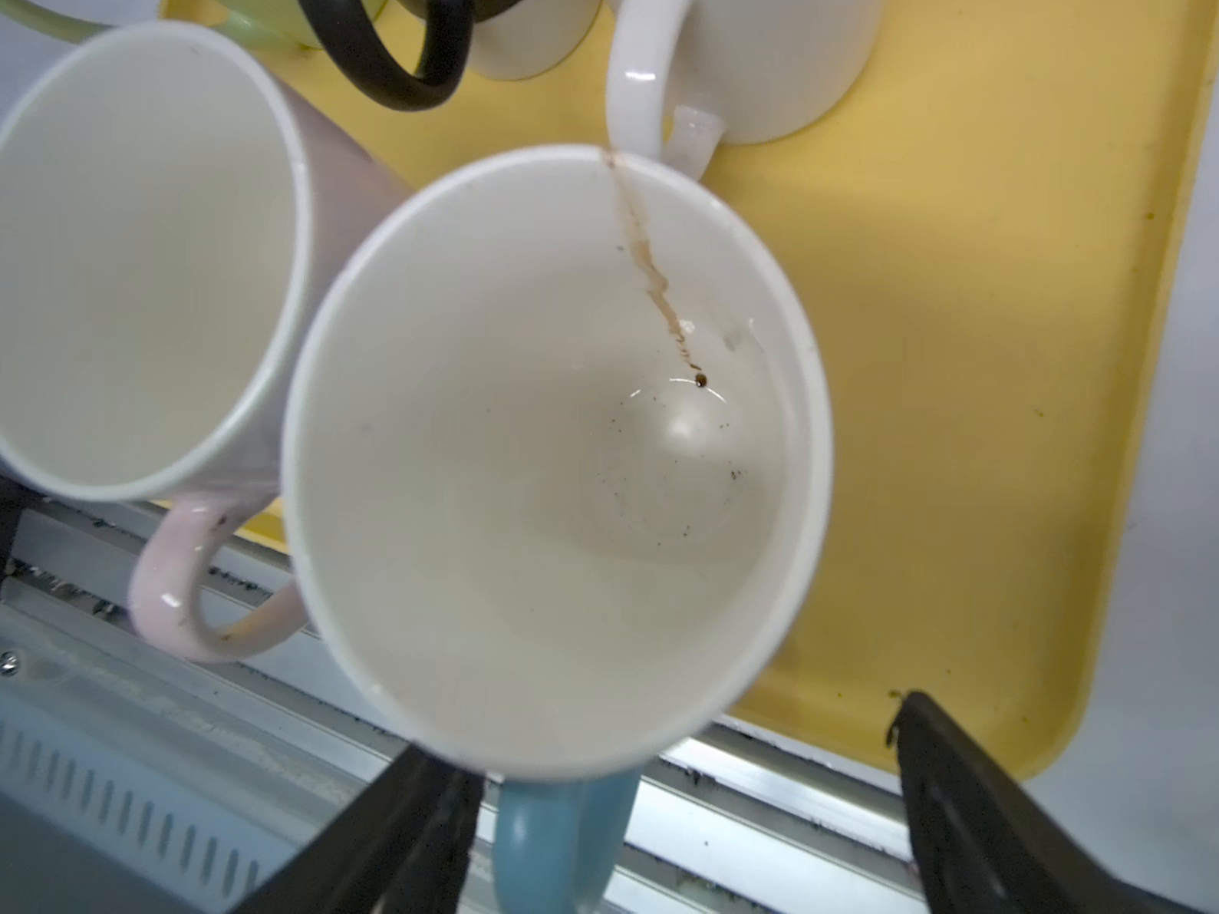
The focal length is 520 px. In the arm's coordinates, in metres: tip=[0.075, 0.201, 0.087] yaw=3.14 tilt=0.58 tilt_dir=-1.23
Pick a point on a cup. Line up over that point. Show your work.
Cup: at (176, 206)
Spot straight below the gripper: (731, 611)
Error right in the image ~ -0.114 m
Error up in the image ~ 0.099 m
Image right, in the arm's axes = (cos(yaw), sin(yaw)) = (cos(3.14), sin(3.14)) = (-1.000, 0.002)
Image up, in the arm's axes = (-sin(yaw), cos(yaw)) = (-0.002, -1.000)
Move = error right * image right + error up * image up = -0.114 * (-1.000, 0.002) + 0.099 * (-0.002, -1.000) = (0.114, -0.099) m
New position = tip + move = (0.075, 0.201) + (0.114, -0.099) = (0.189, 0.102) m
Length of the move = sqrt(0.114**2 + (-0.099)**2) = 0.151 m
Lined up already (within 0.02 m)? 0.151 >= 0.02, so no
